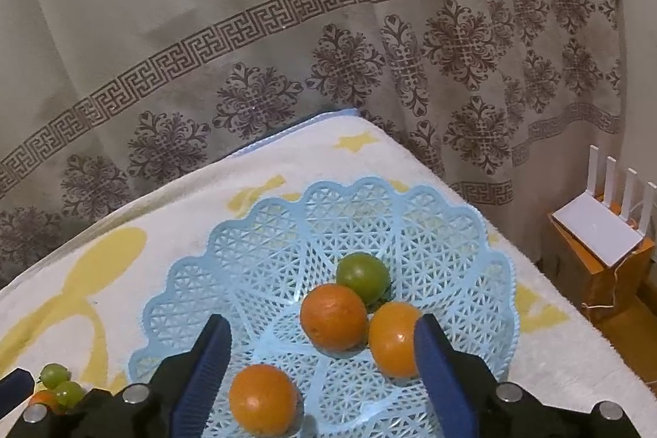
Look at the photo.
Query: The small orange at column 331, row 311: how wide in centimeters?
Result: 3.8 centimetres.
Query: Given the light blue lattice basket at column 368, row 434 and the green fruit at column 360, row 273, return the one farther from the camera.
Result: The green fruit.
Query: Please report the distance between the lens and the small orange at column 331, row 311. In centimeters, please.
Result: 19.7 centimetres.
